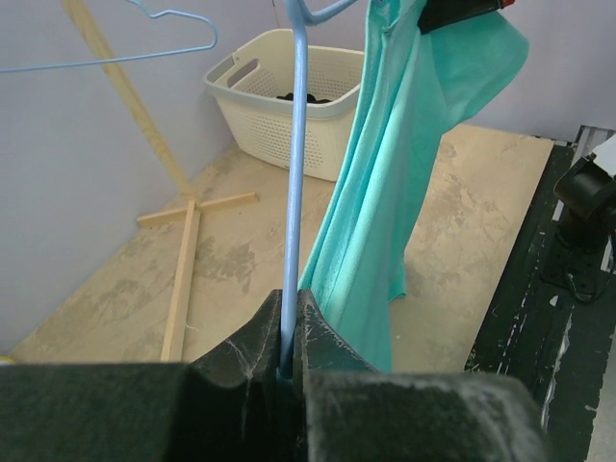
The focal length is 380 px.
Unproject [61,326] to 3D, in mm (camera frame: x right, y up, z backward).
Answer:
(-474, -174, -697)

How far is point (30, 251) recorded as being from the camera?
0.672 meters

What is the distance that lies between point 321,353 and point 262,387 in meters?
0.021

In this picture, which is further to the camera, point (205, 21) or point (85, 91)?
point (205, 21)

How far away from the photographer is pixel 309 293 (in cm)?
14.0

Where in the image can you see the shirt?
[380,192]

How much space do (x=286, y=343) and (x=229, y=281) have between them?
602 millimetres

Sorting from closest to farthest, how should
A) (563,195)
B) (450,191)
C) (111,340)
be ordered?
(563,195), (111,340), (450,191)

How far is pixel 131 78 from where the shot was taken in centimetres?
72.7

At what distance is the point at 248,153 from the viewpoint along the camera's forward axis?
910mm

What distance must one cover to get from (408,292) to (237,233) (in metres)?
0.358

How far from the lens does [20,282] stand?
0.674 m

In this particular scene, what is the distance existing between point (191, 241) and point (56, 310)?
11.65 inches

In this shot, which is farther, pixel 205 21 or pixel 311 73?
pixel 311 73

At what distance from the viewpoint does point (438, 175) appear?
0.754m

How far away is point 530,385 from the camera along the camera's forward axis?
0.476 meters

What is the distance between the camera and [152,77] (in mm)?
760

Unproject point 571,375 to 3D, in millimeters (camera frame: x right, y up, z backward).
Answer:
(329, -180, -471)
